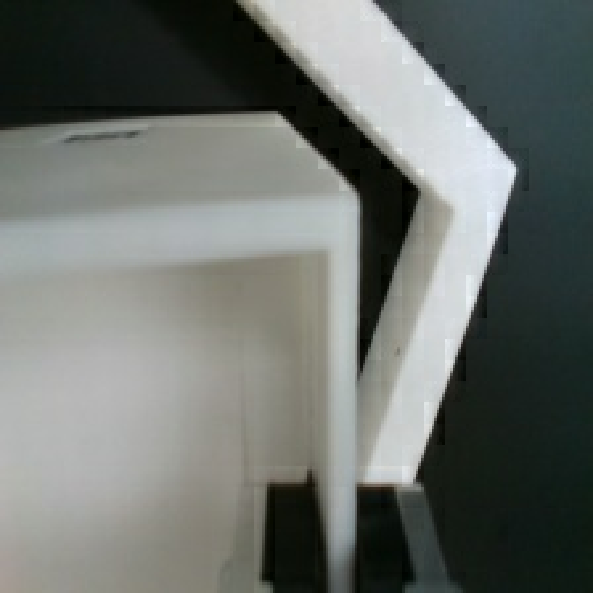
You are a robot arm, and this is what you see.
1. Estimate the camera's range to the spot at pixel (138,70). Measure in millimeters. Return JSON.
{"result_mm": 162}
2. Verify: the spot at pixel (133,514) has smaller depth from the camera than the spot at pixel (530,541). Return JSON.
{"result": true}
3. If you measured from the camera, would the spot at pixel (358,281) or the spot at pixel (70,51) be closer? Return JSON.
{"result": "spot at pixel (70,51)"}
4. How far into the scene is the spot at pixel (266,46), counting from the camera, in millimeters? Return JSON.
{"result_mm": 168}
